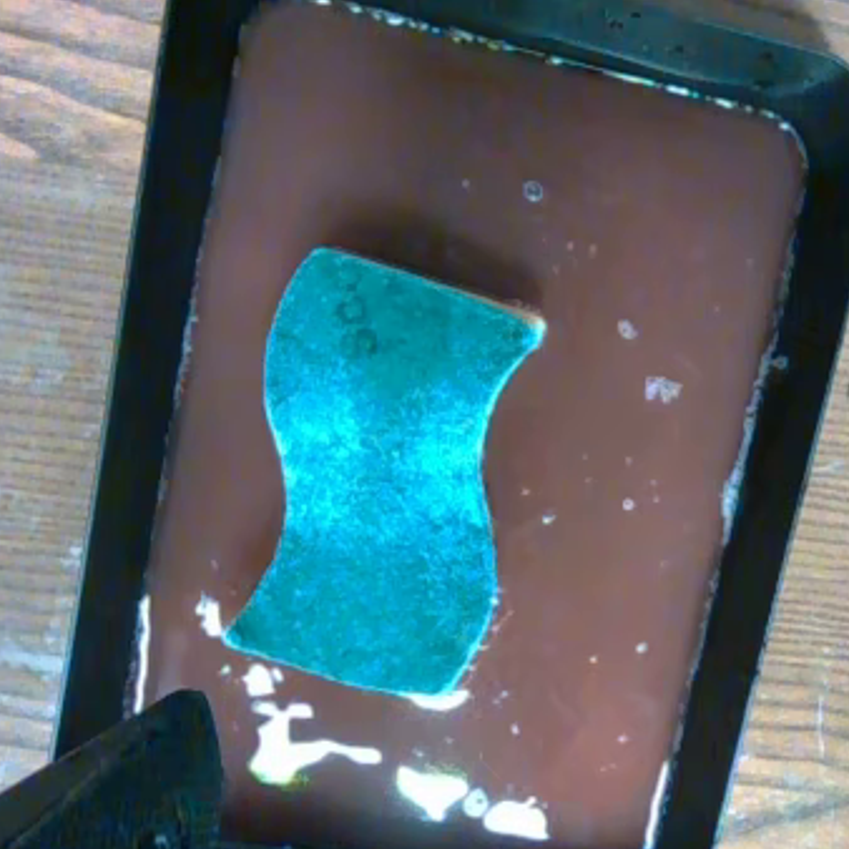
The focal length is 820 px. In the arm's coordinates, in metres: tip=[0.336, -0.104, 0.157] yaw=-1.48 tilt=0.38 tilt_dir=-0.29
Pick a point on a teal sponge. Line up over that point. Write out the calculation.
Teal sponge: pixel (380, 475)
Spot straight below the gripper: (473, 522)
Offset right in the picture ≈ -0.026 m
Offset up in the picture ≈ 0.013 m
Picture right, in the arm's axes = (cos(yaw), sin(yaw)) = (cos(-1.48), sin(-1.48)) = (0.091, -0.996)
Picture up, in the arm's axes = (-sin(yaw), cos(yaw)) = (0.996, 0.091)
Move = offset right × picture right + offset up × picture up = -0.026 × (0.091, -0.996) + 0.013 × (0.996, 0.091) = (0.011, 0.027) m
Target = tip + move = (0.336, -0.104) + (0.011, 0.027) = (0.347, -0.077) m
Length of the move = √(0.011² + 0.027²) = 0.029 m
Lined up already (within 0.02 m)? 0.029 ≥ 0.02, so no
